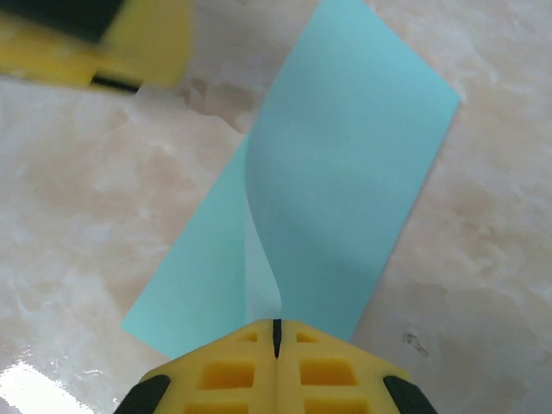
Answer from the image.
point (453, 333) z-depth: 6.4 in.
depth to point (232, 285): 6.5 in.
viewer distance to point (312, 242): 6.8 in.
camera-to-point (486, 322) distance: 6.5 in.
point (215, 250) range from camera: 6.6 in.
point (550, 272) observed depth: 6.8 in.
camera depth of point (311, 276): 6.6 in.
